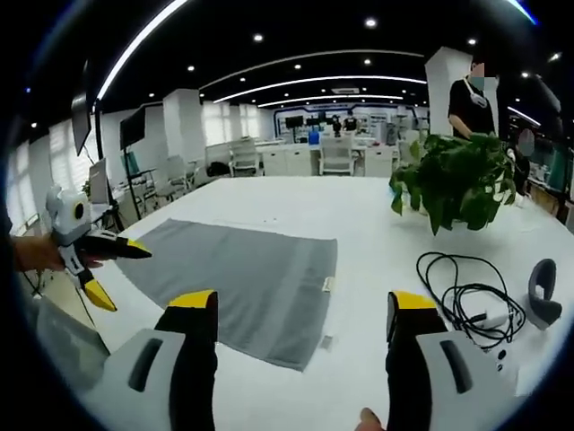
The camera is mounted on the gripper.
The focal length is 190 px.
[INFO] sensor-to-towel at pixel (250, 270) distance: 16.0 in.
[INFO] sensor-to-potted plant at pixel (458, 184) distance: 11.3 in.
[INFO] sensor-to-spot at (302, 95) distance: 219.6 in.
